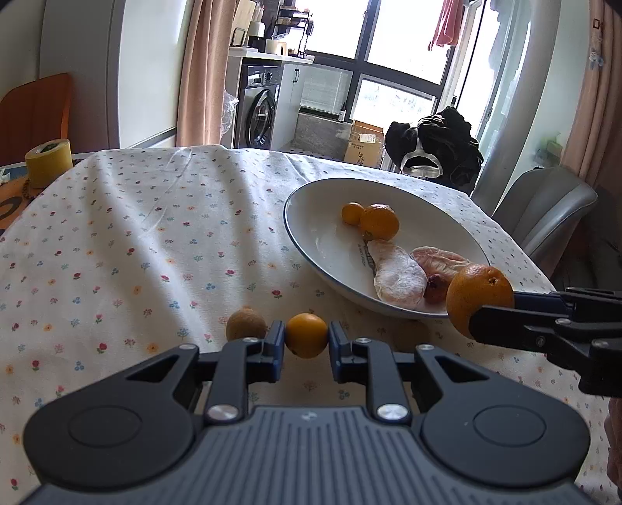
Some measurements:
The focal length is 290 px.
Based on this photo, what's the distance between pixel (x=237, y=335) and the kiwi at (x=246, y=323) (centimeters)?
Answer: approx 0.9 cm
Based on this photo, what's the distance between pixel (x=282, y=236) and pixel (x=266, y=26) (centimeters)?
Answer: approx 276.8 cm
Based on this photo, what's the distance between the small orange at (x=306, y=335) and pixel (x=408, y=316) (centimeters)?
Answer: approx 8.5 cm
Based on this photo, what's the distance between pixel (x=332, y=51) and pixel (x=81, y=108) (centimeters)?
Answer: approx 237.7 cm
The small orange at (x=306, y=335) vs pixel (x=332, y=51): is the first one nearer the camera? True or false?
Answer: True.
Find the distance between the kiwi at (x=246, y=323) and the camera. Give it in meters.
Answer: Approximately 0.168 m.
